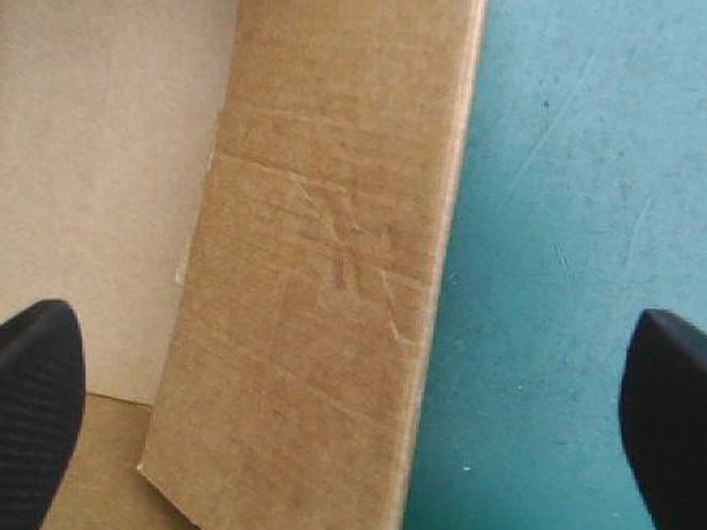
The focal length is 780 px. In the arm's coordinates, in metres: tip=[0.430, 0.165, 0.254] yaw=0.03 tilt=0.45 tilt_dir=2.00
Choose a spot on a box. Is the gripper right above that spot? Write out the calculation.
Box: at (160, 68)
Spot straight below the gripper: (398, 307)
Offset right in the image ≈ -0.106 m
Offset up in the image ≈ 0.074 m
Image right, in the arm's axes = (cos(yaw), sin(yaw)) = (cos(0.03), sin(0.03)) = (1.000, 0.030)
Image up, in the arm's axes = (-sin(yaw), cos(yaw)) = (-0.030, 1.000)
Move = offset right × image right + offset up × image up = -0.106 × (1.000, 0.030) + 0.074 × (-0.030, 1.000) = (-0.108, 0.071) m
Goal = tip + move = (0.430, 0.165) + (-0.108, 0.071) = (0.322, 0.236) m
Distance to move = √((-0.108)² + 0.071²) = 0.129 m
Lined up (within 0.02 m)? 0.129 ≥ 0.02, so no
